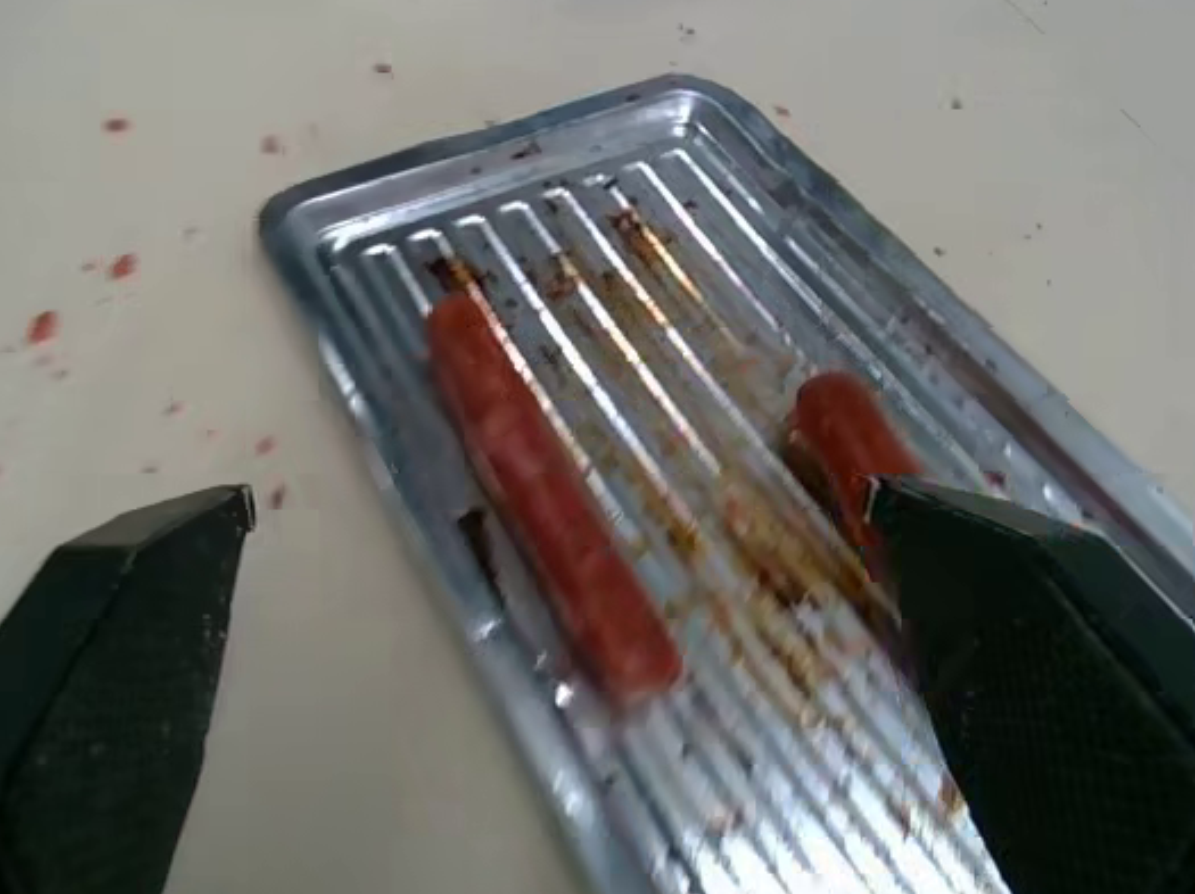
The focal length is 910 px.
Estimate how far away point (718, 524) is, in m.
0.201
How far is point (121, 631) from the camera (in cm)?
6.9
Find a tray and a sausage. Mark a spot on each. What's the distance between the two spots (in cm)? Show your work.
Tray: pixel (768, 824), depth ≈ 16.6 cm
Sausage: pixel (533, 483), depth ≈ 18.7 cm
Gap across the image ≈ 7.6 cm
Depth gap = 18.7 - 16.6 = 2.1 cm
Straight-line distance = √(gap across the image² + depth gap²) = √(7.6² + 2.1²) = 7.9 cm
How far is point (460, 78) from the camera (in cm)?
28.3
